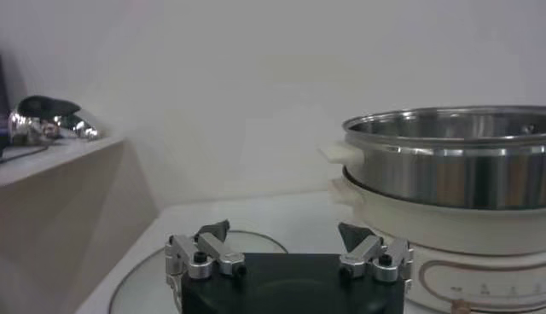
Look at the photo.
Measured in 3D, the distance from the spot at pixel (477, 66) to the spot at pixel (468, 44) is 6.0 cm.
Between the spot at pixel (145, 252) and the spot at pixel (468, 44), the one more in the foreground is the spot at pixel (145, 252).
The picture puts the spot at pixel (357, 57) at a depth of 68.8 cm.
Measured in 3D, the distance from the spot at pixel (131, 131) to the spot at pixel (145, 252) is 32.6 cm.
